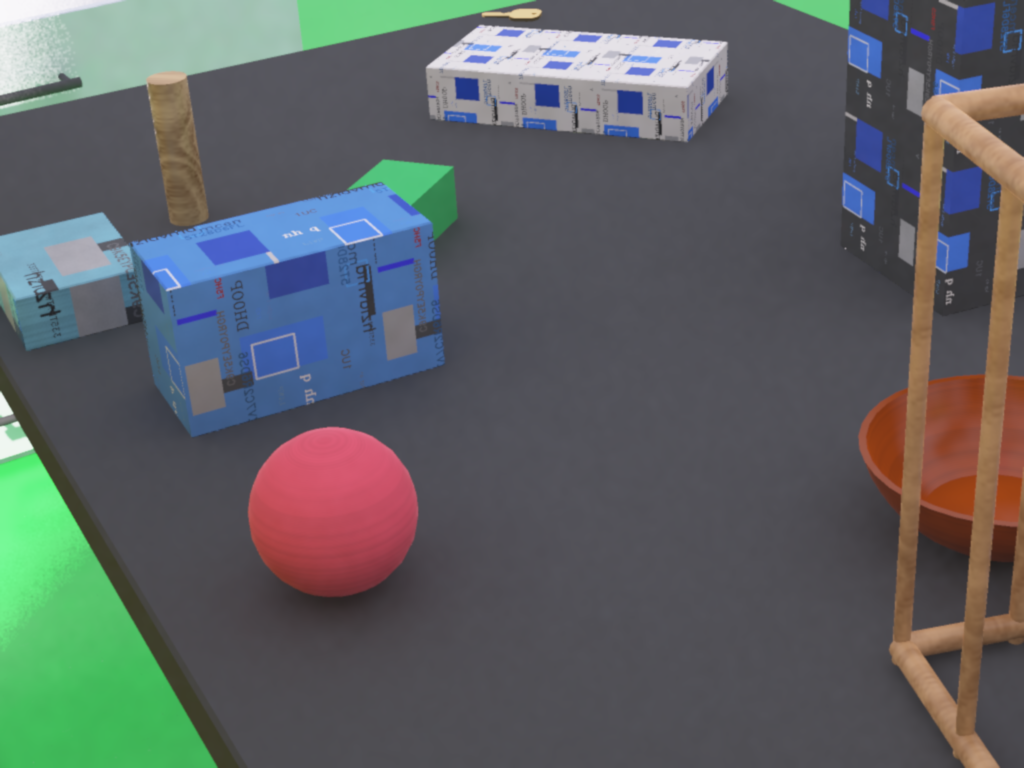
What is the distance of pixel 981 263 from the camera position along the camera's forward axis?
858 mm

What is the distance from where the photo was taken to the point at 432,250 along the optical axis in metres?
0.819

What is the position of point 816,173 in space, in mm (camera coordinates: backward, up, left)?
(-1035, 127, -184)

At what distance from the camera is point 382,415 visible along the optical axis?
0.811 metres

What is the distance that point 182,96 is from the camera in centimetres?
98.8

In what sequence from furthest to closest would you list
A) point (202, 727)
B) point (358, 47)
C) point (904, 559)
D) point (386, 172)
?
1. point (358, 47)
2. point (386, 172)
3. point (202, 727)
4. point (904, 559)

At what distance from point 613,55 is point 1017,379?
48.1 cm

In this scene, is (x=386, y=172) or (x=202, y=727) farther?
(x=386, y=172)

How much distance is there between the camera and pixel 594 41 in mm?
1162

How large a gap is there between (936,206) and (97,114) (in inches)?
31.53

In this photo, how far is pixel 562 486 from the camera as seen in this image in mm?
747

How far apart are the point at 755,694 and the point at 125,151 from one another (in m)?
0.678

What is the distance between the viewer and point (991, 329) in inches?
19.85

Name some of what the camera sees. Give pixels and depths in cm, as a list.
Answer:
- cylinder (177, 147): 99.9 cm

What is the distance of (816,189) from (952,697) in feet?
1.521

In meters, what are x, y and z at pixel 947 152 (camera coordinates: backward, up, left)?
(-0.826, 0.111, -0.210)

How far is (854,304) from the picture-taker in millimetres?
882

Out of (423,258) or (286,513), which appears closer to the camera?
(286,513)
